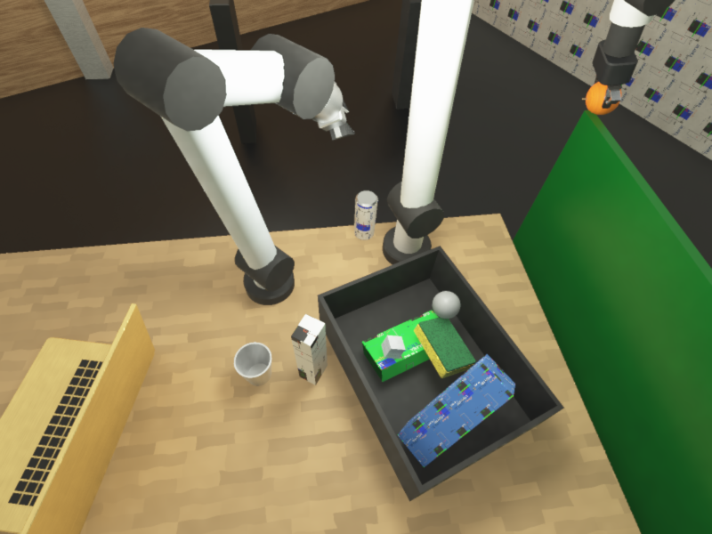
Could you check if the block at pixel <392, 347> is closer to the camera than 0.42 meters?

No.

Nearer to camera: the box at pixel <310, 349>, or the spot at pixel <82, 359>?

The box at pixel <310, 349>.

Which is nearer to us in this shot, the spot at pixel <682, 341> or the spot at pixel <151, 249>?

The spot at pixel <682, 341>.

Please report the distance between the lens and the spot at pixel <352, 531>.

Around 0.721 meters.

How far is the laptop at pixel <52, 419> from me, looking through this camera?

Around 0.797 meters.

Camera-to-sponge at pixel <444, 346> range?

Around 0.815 meters.

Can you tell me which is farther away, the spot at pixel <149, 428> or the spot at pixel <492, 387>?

The spot at pixel <149, 428>.

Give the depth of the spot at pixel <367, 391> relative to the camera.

Around 0.742 meters.

